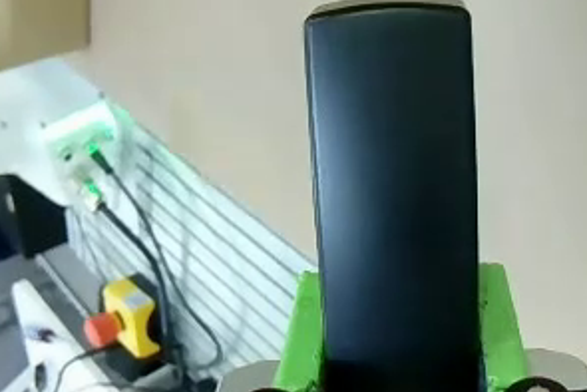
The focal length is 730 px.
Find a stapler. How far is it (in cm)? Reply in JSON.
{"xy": [394, 221], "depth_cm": 11.7}
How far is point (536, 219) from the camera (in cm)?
28.5
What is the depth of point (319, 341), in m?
0.125
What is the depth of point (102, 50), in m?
0.499
